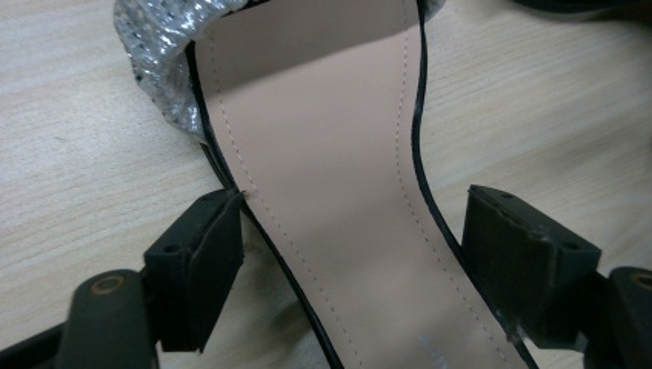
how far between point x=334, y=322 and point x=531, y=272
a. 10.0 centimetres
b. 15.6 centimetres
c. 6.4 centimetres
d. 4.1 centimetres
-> c.
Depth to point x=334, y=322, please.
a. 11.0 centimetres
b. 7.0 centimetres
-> a.
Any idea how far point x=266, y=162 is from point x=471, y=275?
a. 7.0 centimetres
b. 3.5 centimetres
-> a.
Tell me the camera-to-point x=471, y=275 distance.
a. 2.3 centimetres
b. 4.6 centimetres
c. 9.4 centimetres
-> c.
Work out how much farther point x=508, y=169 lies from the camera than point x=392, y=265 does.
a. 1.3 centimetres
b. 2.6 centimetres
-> b.
